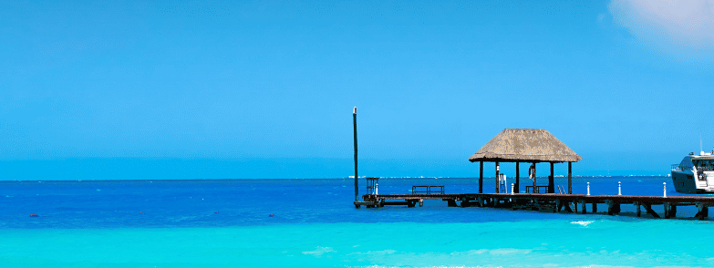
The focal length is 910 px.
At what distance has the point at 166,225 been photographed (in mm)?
40441

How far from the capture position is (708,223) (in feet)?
104

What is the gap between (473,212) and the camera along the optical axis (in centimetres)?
4402

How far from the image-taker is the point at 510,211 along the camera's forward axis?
4390 cm

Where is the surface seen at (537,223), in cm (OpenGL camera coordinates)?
(694, -349, -3474)

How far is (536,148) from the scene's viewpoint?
43.5 metres

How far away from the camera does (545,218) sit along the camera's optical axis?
126ft

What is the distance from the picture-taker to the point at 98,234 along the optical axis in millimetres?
34549

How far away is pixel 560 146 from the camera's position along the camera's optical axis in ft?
147

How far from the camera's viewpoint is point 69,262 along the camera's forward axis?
23415 millimetres
